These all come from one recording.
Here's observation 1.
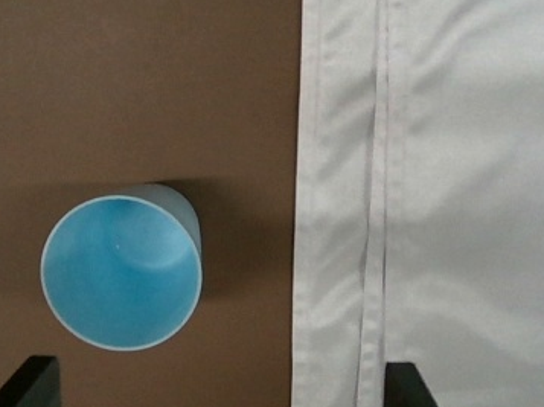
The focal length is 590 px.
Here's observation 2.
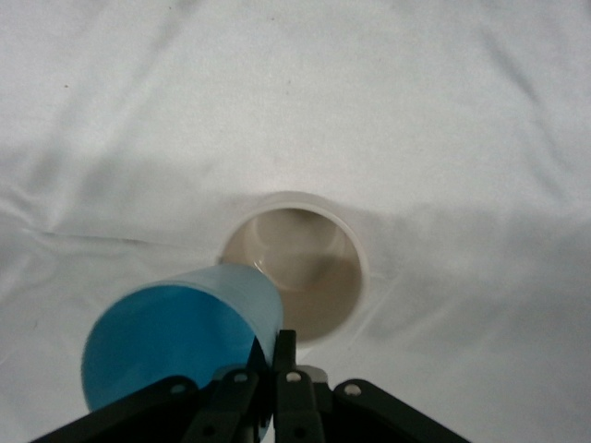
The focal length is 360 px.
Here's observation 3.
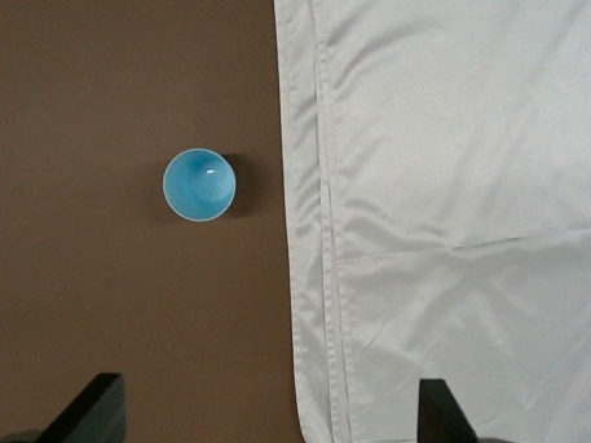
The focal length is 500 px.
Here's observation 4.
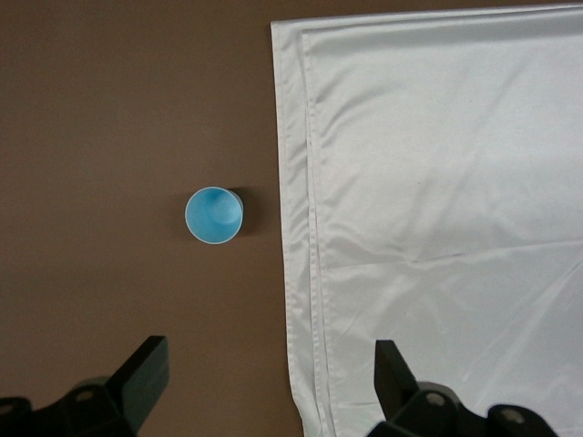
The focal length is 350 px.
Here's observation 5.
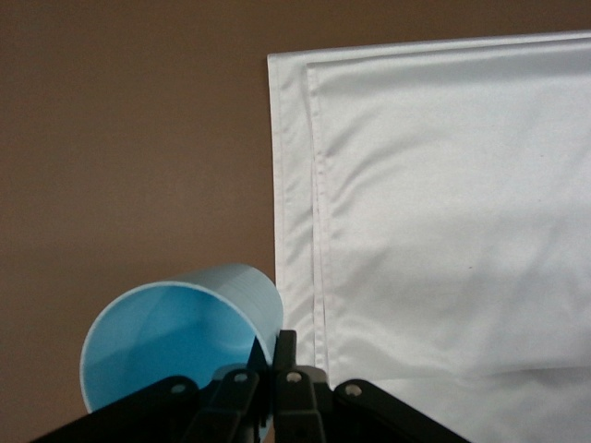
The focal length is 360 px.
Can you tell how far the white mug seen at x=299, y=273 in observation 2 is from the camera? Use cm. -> 30 centimeters
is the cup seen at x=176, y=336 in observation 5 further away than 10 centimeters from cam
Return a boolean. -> true
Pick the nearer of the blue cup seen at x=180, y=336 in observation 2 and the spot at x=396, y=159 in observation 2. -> the blue cup seen at x=180, y=336 in observation 2
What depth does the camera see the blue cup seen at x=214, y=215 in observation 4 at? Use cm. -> 55 centimeters
